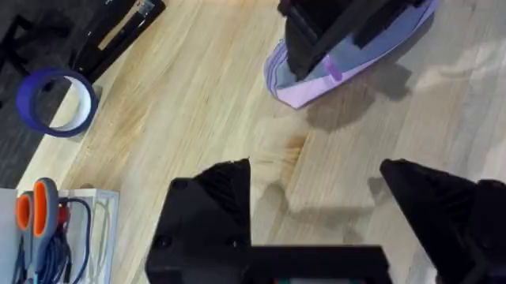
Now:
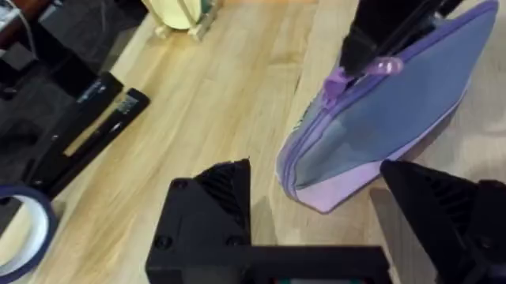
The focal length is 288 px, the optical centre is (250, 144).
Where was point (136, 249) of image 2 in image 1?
[153, 124]
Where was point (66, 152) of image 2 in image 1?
[99, 46]
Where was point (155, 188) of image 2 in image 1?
[168, 82]
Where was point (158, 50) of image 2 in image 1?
out of view
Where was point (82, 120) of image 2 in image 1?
[110, 20]
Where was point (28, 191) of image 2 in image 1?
[75, 74]
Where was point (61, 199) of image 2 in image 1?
[98, 84]
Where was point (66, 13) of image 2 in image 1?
out of view
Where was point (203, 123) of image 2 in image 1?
[208, 30]
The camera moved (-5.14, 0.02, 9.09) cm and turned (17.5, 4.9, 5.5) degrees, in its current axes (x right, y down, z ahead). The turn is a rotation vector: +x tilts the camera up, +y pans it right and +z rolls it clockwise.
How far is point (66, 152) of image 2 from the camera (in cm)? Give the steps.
Same point in image 1: (99, 46)
Lens distortion: small
Corrected for the turn = (99, 46) rotated by (-17.5, -4.9, -5.5) degrees = (70, 151)
Shift in x = 70 - 66 = 4 px, too small to triangulate
Depth by eye ~ 36.0 cm
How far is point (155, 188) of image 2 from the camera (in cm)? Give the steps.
Same point in image 1: (168, 82)
Lens distortion: small
Corrected for the turn = (168, 82) rotated by (-17.5, -4.9, -5.5) degrees = (140, 180)
Shift in x = 140 - 155 = -15 px
Pixels from centre = 140 - 250 = -110 px
Depth = (focal length * move right - pixels from centre * move ahead) / shift = (288 * (-5.14) - (-110) * 9.09) / (-15) = (-1480.32 - (-999.9)) / (-15) = -480.42 / (-15) = 32.0 cm
